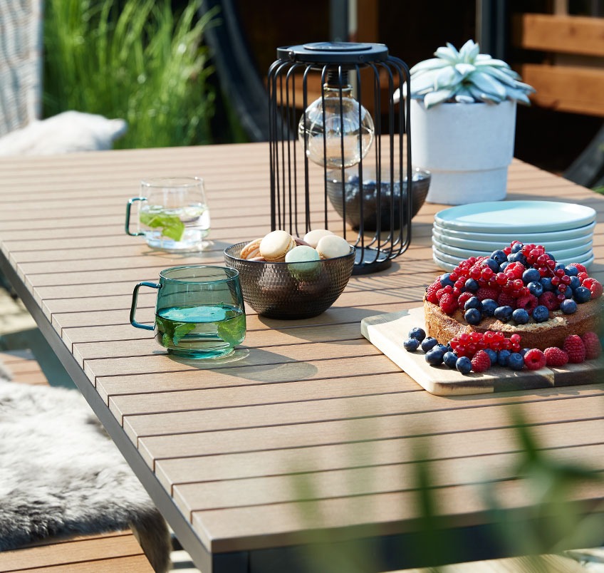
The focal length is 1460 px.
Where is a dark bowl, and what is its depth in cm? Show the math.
Position in the image: (291, 284)
Edges: (240, 280), (345, 286)
Apparent span = √((345 − 240)² + (286 − 280)²) = 105 px
True span ≈ 11.5 cm
Depth = focal length × true span / apparent span = 1460 × 11.5 / 105 = 159.9 cm
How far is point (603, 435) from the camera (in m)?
1.320
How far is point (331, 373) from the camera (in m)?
1.462
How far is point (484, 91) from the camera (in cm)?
206.9
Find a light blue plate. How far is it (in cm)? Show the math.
Position in the image: (496, 244)
Edges: (432, 236), (590, 242)
Apparent span = √((590 − 432)² + (242 − 236)²) = 158 px
True span ≈ 18.9 cm
Depth = focal length × true span / apparent span = 1460 × 18.9 / 158 = 174.6 cm
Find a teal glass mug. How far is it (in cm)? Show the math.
Position in the image: (196, 311)
Edges: (133, 298), (244, 321)
Apparent span = √((244 − 133)² + (321 − 298)²) = 113 px
True span ≈ 11.6 cm
Depth = focal length × true span / apparent span = 1460 × 11.6 / 113 = 149.9 cm
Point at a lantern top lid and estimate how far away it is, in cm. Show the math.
Position in the image: (334, 52)
Edges: (277, 53), (387, 52)
Apparent span = √((387 − 277)² + (53 − 52)²) = 110 px
True span ≈ 12.8 cm
Depth = focal length × true span / apparent span = 1460 × 12.8 / 110 = 169.9 cm
